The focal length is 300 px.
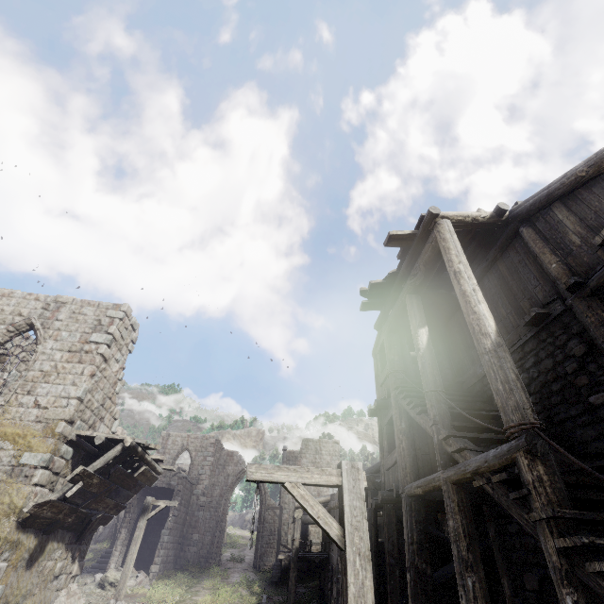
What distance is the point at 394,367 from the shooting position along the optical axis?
32.1ft

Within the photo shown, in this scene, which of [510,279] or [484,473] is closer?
[484,473]

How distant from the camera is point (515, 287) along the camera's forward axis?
25.0ft

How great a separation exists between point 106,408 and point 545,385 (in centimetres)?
1443

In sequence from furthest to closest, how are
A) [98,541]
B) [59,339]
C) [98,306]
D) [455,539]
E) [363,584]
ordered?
[98,541], [98,306], [59,339], [455,539], [363,584]

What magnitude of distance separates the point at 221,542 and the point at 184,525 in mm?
3635

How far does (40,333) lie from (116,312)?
2.56 meters

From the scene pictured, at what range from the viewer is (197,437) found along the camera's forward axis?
32.0m

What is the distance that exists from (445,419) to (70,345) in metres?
12.7

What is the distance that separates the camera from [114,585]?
60.7 feet

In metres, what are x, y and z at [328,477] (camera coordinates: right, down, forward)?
(0.35, 2.28, 3.93)

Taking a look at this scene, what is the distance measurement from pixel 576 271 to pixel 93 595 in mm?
27323

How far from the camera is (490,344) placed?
5.04 metres

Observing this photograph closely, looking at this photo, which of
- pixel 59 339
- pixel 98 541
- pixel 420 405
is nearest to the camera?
pixel 420 405

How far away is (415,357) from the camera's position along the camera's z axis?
1270cm

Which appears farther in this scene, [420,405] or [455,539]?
[420,405]

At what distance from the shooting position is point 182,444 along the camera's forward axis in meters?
31.4

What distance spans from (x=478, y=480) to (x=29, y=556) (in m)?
12.3

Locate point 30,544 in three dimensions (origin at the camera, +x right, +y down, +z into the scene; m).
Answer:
(-7.87, 7.02, 8.76)

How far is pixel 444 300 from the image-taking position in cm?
991

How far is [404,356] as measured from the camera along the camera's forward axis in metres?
10.1

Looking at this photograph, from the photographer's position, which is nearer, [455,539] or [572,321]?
[455,539]

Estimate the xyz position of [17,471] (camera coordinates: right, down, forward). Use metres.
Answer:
(-8.16, 4.86, 8.66)
